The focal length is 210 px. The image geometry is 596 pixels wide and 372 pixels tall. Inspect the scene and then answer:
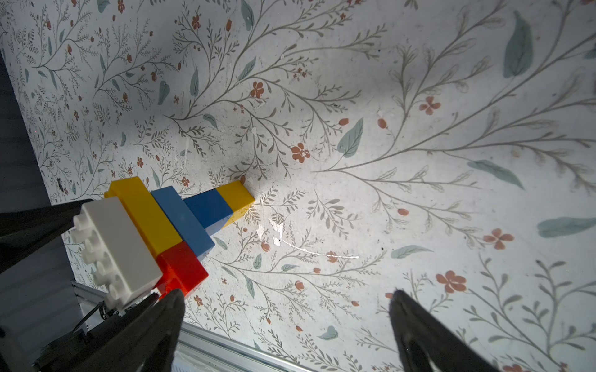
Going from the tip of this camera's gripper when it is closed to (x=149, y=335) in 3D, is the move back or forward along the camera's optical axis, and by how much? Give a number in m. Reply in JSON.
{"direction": "back", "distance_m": 0.024}

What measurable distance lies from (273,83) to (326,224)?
0.14 m

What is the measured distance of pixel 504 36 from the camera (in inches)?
5.14

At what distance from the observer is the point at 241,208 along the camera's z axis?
225mm

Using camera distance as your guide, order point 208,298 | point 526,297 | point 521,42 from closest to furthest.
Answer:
point 521,42, point 526,297, point 208,298

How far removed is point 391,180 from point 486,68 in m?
0.09

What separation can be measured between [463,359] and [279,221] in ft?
0.61

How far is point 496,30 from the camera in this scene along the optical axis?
0.13m

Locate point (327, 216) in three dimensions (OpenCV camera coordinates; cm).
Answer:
(3.8, 3.2, 20.9)

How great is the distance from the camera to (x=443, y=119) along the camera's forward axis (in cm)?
15.3

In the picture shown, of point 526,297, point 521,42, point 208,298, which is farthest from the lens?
point 208,298

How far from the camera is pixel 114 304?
0.13 m

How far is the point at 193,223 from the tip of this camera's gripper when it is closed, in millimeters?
116

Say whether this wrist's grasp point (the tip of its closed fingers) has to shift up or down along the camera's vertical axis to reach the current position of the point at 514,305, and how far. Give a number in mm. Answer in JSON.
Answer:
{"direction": "down", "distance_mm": 35}

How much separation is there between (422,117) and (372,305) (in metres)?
0.17

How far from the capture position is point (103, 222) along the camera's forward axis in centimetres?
13.6

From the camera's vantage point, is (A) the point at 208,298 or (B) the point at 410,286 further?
(A) the point at 208,298

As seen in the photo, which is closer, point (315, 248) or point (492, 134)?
point (492, 134)

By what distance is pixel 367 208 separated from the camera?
190mm

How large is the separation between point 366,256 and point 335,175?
0.258 ft

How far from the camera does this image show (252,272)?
0.890 ft

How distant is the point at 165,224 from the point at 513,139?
0.25m

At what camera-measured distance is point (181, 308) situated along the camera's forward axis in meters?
0.09

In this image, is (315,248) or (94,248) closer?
(94,248)

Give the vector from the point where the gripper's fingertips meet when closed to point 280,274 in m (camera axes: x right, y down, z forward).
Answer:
(-0.011, 0.053, 0.156)

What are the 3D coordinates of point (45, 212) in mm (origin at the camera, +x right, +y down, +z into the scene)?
(-163, 19, 139)

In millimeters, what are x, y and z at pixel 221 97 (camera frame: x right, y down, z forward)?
(-77, -90, 237)
